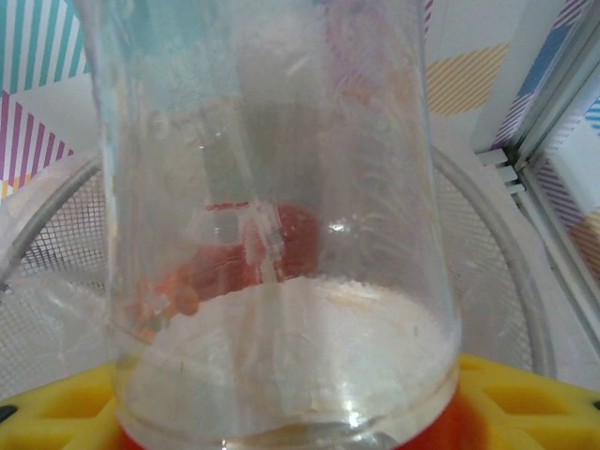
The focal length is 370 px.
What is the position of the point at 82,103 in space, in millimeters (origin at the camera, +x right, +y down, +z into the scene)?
(-183, -105, 312)

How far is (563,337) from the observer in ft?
0.46

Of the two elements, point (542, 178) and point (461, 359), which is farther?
point (542, 178)

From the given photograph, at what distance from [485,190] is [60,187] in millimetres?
223

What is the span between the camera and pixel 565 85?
0.39 meters

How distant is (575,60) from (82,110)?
474mm

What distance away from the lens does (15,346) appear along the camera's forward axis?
0.572ft

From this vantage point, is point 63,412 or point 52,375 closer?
point 63,412

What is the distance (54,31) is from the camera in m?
0.26

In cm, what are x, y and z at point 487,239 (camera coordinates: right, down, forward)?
(8.9, 0.6, 16.9)

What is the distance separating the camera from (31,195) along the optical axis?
0.20 metres

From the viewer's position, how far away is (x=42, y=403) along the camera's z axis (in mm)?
64

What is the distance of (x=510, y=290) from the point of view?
0.515 ft

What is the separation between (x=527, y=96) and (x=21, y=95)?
515 mm

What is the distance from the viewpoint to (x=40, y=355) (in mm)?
178

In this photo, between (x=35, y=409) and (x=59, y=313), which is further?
(x=59, y=313)

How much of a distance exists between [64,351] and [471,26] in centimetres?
39.5
